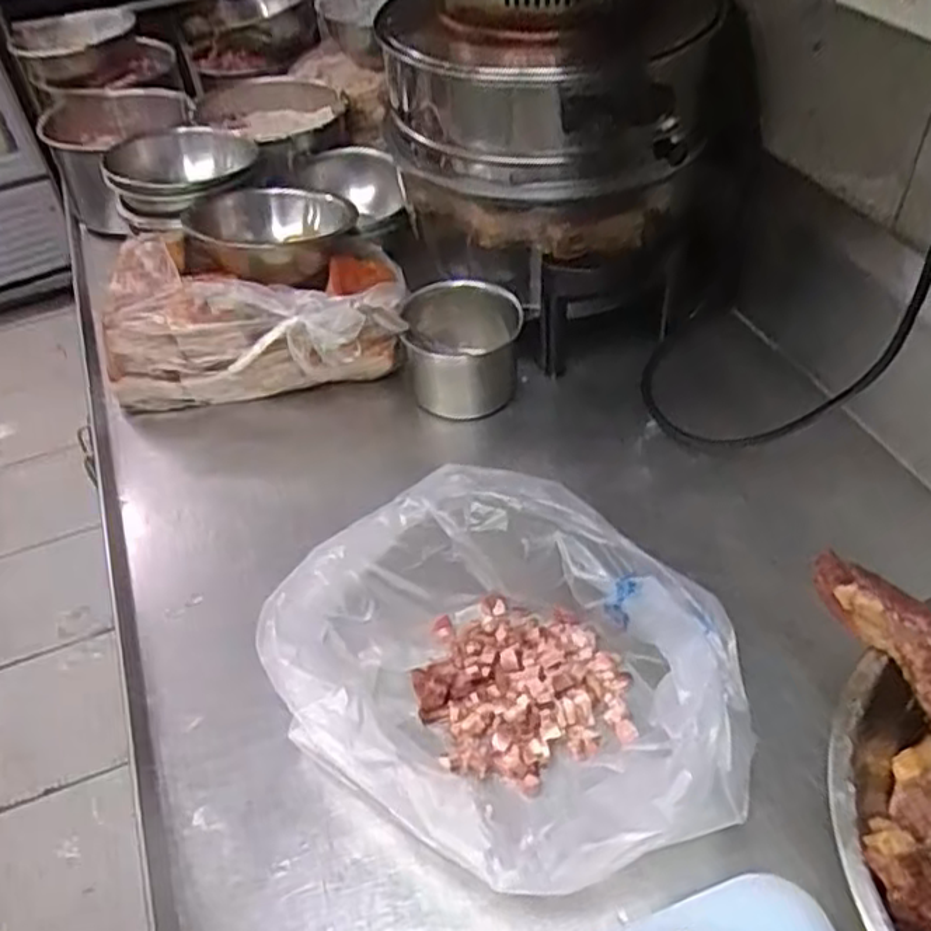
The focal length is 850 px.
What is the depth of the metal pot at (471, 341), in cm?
83.6
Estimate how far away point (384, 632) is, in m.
0.491
